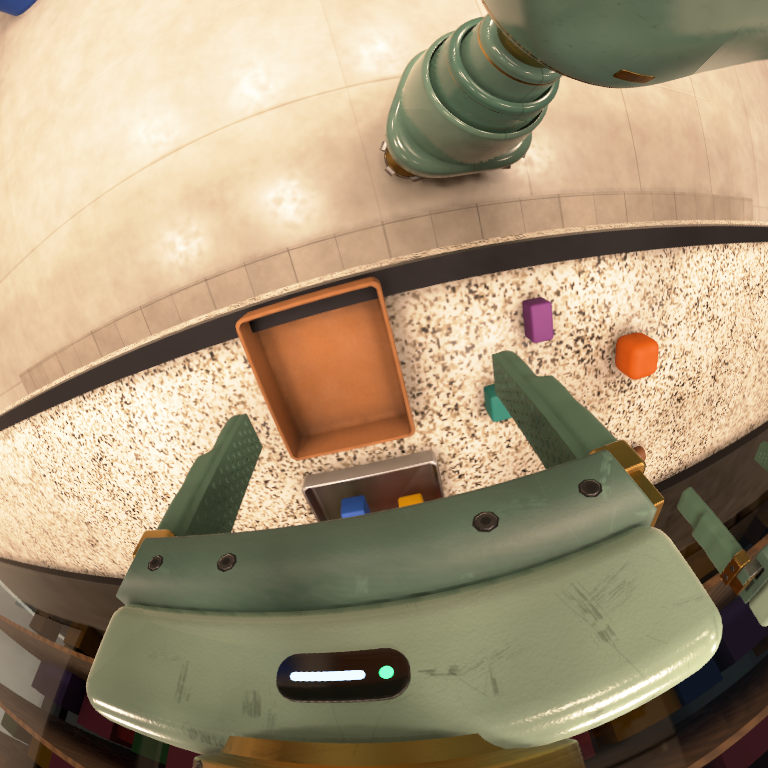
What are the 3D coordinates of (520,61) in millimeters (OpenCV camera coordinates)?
(227, -535, 375)

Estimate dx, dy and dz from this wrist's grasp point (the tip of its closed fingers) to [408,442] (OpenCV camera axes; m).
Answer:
(0.041, 0.074, 0.335)

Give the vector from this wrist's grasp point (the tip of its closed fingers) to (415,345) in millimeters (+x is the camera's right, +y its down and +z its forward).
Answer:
(45, -56, 273)

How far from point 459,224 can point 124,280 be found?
1.415 meters

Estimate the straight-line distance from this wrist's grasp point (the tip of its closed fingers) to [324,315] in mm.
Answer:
268

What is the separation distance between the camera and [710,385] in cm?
48.3

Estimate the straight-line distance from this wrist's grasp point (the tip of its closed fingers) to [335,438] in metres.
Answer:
0.304

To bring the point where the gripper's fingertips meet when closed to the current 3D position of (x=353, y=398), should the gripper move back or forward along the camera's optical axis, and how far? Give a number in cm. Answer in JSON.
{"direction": "forward", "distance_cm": 29.5}

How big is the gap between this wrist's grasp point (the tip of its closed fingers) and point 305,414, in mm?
319

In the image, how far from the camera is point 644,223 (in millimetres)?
386

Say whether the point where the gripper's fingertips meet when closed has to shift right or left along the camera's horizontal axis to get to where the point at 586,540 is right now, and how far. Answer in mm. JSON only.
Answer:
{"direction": "right", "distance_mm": 38}

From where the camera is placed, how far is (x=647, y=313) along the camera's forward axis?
41.6 centimetres

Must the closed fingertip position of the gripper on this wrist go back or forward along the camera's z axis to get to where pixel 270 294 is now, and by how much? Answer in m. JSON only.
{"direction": "forward", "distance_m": 0.263}

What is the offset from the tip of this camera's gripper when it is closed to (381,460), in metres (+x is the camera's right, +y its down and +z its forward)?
(0.003, 0.101, 0.344)

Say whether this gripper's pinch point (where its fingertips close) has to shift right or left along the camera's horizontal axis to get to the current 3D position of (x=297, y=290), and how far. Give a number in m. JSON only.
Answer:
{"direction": "left", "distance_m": 0.091}

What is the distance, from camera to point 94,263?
1.134m

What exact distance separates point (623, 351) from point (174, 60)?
176.0 cm

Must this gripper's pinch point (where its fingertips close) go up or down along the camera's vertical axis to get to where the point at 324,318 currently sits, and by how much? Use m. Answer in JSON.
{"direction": "up", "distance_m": 0.085}

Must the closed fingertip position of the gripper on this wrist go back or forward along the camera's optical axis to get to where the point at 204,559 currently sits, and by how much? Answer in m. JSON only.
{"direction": "back", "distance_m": 0.092}

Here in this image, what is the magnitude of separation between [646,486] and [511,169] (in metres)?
1.399
